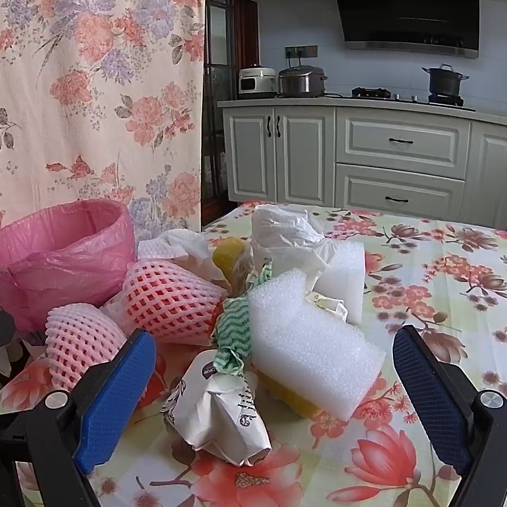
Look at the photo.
Q1. how far away is the white foam block at (307,349) from the pink bag at (62,255)
(Unit: mm) Just the number.
A1. 277

Q2. Is the white foam block at (307,349) more than 30 millimetres in width? Yes or no?
A2. Yes

Q3. Looking at this photo, what's the depth of the white foam block at (307,349), in mm? Just the number.
A3. 203

Q4. The pink bag at (62,255) — depth, in mm? Just the number.
A4. 307

